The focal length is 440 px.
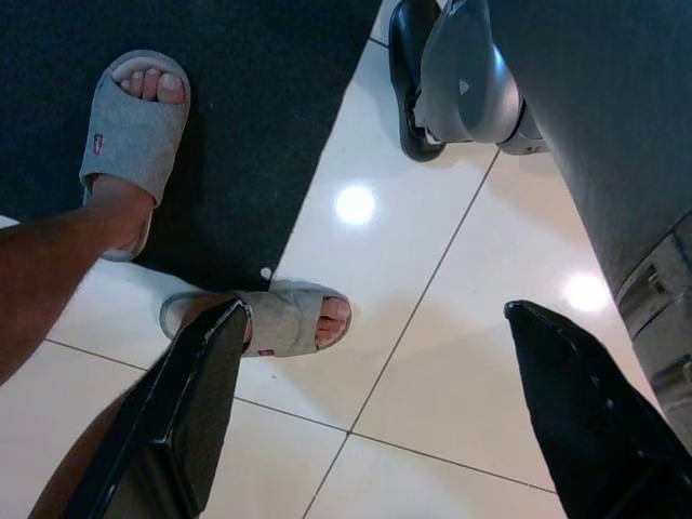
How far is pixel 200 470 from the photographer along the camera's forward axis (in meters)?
0.079

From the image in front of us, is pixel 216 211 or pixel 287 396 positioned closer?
pixel 216 211

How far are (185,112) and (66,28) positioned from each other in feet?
0.532

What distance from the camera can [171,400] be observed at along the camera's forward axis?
0.237 ft

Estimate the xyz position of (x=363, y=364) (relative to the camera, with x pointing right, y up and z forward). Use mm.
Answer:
(23, -182, 719)

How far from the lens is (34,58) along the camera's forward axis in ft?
1.751

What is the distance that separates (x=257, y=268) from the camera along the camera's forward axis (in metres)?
0.650

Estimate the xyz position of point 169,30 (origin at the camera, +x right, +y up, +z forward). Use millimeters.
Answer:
(-219, 270, 533)

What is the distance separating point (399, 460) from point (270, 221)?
49.8 centimetres

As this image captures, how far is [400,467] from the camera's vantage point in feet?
2.629

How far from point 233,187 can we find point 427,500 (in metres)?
0.679

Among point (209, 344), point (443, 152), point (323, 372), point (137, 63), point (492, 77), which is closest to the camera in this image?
point (209, 344)

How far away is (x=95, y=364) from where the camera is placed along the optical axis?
0.683 metres

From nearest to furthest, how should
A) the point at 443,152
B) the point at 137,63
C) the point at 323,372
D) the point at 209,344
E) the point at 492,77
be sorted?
the point at 209,344 < the point at 492,77 < the point at 137,63 < the point at 443,152 < the point at 323,372

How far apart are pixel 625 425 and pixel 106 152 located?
561 mm

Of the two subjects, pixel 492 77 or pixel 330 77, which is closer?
pixel 492 77

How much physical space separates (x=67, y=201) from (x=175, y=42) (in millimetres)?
261

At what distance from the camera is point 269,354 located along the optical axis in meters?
0.603

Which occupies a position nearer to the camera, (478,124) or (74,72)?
(478,124)

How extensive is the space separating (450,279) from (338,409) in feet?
0.965

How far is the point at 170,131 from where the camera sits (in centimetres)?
53.8

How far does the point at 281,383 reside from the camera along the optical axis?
0.724m

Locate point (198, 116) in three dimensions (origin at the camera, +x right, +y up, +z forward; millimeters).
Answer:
(-196, 178, 571)
